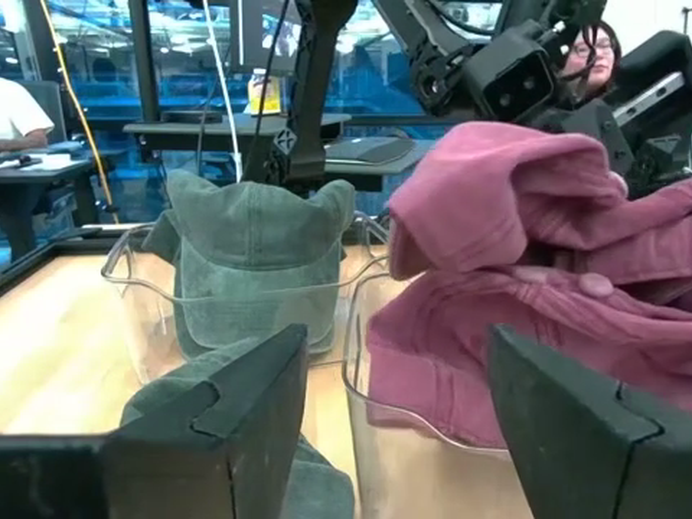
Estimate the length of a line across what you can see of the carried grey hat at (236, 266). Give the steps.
Physical size ≈ 16.6 cm
Opposite edges: (172, 263), (339, 272)
Size in pixels = √((339 - 172)² + (272 - 263)²) = 167 px
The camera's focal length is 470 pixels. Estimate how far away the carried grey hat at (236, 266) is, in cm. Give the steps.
Distance from the camera = focal length × physical size / size in pixels = 470 × 16.6 / 167 = 46.7 cm
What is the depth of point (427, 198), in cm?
19.8
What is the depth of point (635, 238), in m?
0.227
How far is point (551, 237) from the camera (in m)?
0.240
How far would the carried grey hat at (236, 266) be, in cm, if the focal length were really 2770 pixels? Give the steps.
Distance from the camera = focal length × physical size / size in pixels = 2770 × 16.6 / 167 = 275.3 cm
